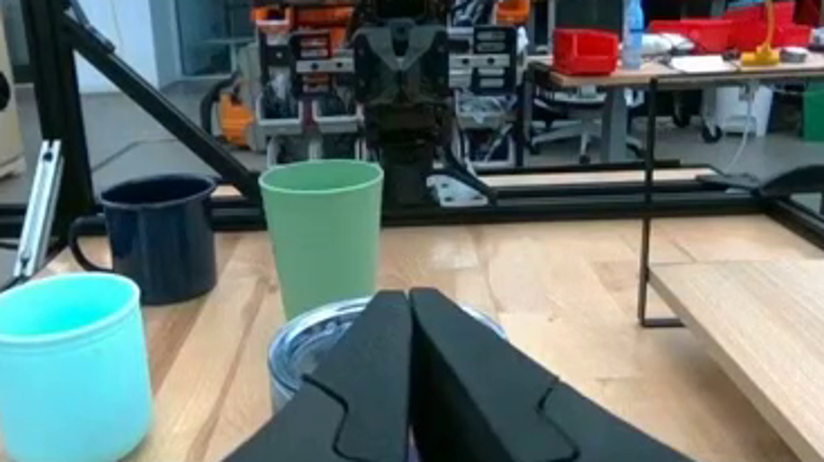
(1) For someone standing behind the camera and looking the same way, is the cyan mug at (52, 337) to their right or left? Return JSON.
Solution: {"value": "left"}
(2) If the wrist camera were aimed at the green cup at (322, 193), which way should it pan to aim at the cyan mug at (52, 337), left or right? Return JSON.
Solution: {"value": "left"}
